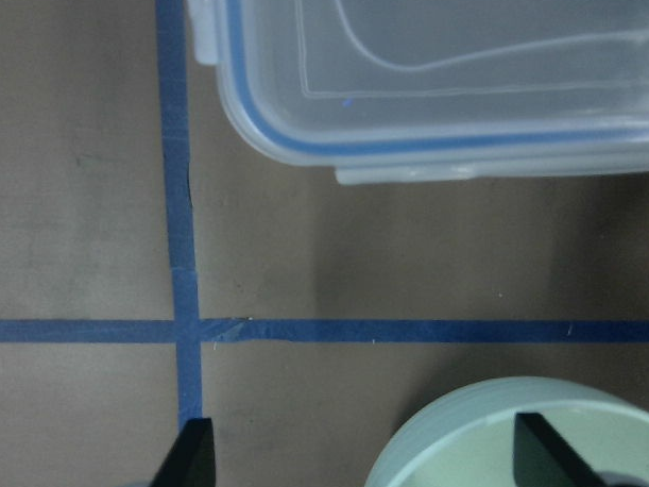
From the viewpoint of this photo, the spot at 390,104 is 18.7 centimetres away.
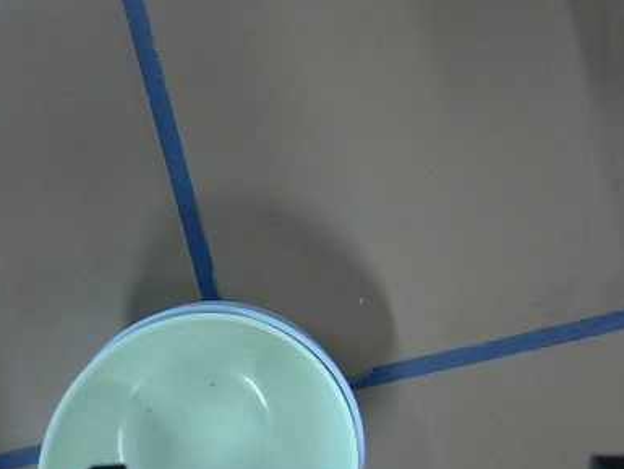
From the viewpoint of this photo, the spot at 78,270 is 38.5 centimetres away.
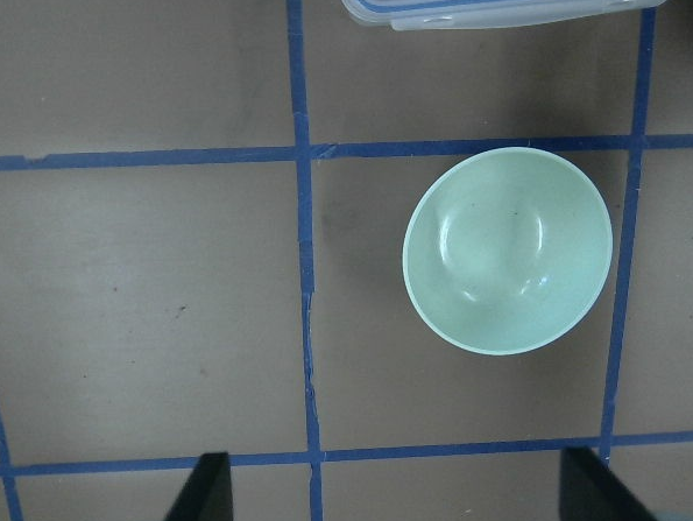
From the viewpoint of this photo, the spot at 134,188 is 38.4 centimetres away.
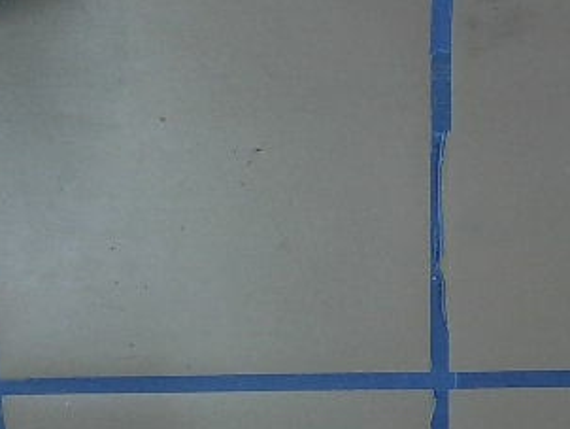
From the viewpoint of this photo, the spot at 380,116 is 44.0 centimetres away.
